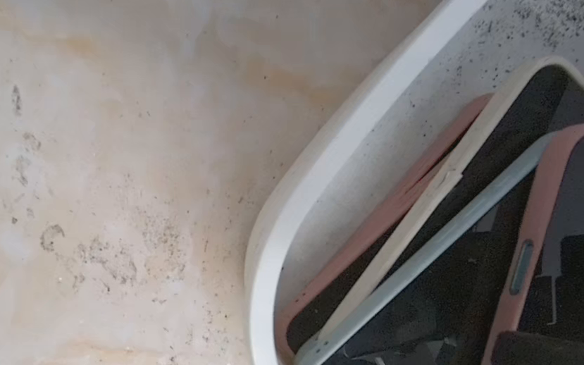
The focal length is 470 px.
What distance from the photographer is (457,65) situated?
0.273 meters

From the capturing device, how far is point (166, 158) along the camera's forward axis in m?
0.216

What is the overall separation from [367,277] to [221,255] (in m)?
0.067

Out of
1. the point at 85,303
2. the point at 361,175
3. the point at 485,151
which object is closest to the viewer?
the point at 85,303

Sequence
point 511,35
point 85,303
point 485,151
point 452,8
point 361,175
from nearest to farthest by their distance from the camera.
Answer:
point 452,8 < point 85,303 < point 485,151 < point 361,175 < point 511,35

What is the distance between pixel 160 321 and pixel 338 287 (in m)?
0.084

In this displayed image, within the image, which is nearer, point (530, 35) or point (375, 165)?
point (375, 165)

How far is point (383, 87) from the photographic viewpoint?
0.170 meters

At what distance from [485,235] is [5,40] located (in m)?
0.210

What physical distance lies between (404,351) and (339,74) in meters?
0.122

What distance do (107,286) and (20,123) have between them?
0.257 feet

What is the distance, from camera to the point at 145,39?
0.209 meters

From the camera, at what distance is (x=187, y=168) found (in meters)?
0.220

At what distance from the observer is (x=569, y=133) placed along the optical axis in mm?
222

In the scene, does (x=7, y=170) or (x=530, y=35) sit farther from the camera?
(x=530, y=35)

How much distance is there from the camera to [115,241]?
20.7 cm

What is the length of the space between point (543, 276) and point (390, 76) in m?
0.108

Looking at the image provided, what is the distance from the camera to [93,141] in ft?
0.660

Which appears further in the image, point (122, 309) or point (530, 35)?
point (530, 35)

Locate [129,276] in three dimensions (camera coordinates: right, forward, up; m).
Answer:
(-0.076, 0.211, -0.041)

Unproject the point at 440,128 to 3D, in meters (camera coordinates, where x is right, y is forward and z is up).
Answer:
(0.068, 0.272, 0.022)

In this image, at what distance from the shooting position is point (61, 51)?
0.194 metres

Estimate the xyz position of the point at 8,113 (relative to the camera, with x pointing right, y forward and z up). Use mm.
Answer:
(-118, 185, 29)
